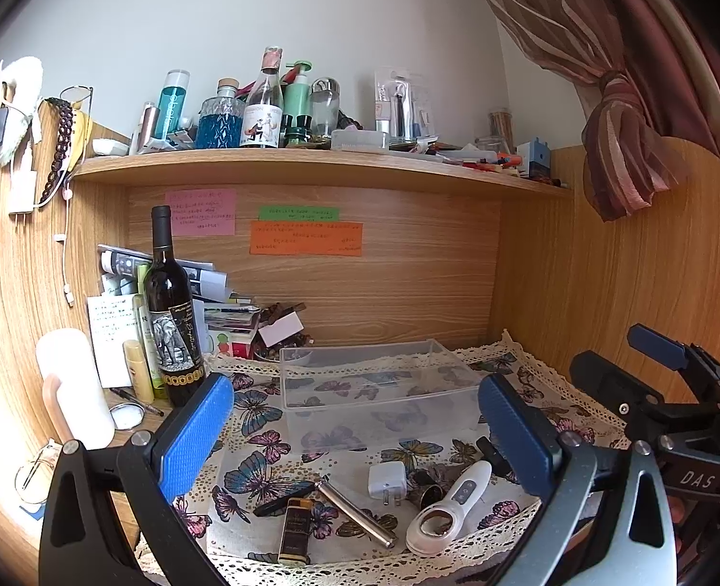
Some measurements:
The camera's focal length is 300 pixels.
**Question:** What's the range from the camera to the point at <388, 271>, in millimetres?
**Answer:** 574 mm.

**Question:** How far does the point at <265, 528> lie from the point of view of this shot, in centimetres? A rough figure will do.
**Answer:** 19 cm.

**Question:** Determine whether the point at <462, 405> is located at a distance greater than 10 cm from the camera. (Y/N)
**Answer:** Y.

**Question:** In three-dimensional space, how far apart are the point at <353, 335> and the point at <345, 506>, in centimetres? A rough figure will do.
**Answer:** 38 cm.

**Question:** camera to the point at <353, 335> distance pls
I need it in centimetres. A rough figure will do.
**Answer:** 59 cm.

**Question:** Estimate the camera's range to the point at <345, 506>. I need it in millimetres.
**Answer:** 221 mm.

